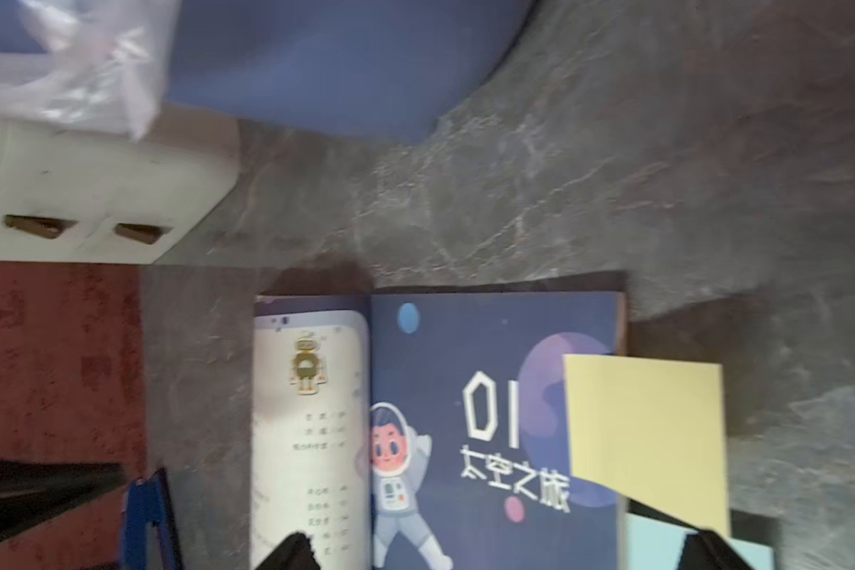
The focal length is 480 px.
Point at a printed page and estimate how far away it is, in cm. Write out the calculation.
Position in the image: (310, 382)
Edge pixels: (251, 511), (368, 510)
Span in the image = sqrt((368 - 251)^2 + (511 - 510)^2) = 117 px
Physical span ≈ 8.2 cm
Distance from the camera = focal length * physical span / span in the image = 480 * 8.2 / 117 = 33.6 cm
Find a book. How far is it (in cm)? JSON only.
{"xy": [409, 418], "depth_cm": 29.7}
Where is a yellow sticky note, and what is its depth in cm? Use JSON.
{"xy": [646, 410], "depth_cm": 18.9}
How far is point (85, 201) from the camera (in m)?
0.416
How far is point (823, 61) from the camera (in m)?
0.169
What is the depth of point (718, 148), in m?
0.190
